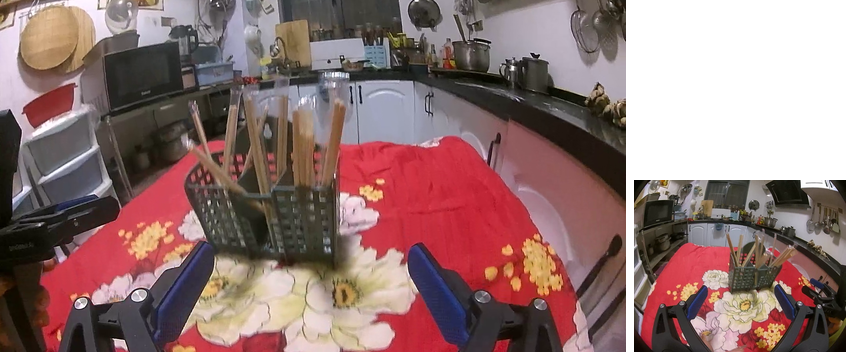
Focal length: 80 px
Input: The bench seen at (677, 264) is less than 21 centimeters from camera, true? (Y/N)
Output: N
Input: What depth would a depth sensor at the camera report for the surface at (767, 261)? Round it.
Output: 33 centimeters
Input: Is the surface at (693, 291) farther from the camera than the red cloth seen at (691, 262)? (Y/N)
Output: N
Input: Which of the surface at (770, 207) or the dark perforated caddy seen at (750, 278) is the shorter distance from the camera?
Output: the dark perforated caddy seen at (750, 278)
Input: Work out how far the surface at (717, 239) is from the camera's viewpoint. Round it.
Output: 161 centimeters
